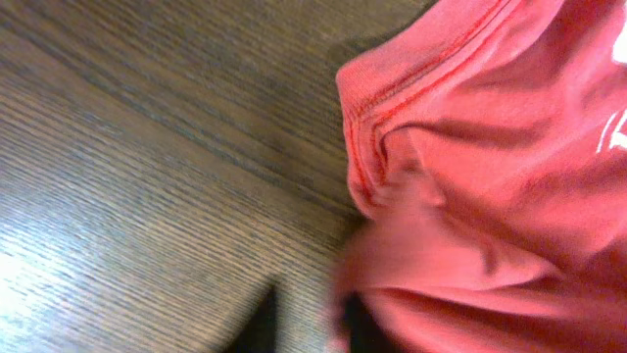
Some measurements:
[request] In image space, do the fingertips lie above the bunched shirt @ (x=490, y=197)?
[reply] no
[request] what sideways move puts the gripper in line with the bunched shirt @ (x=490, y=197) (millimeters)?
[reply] right: 67mm
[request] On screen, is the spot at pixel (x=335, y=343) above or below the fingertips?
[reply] below
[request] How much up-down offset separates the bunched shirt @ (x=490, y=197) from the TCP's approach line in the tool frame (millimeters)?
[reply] up: 13mm
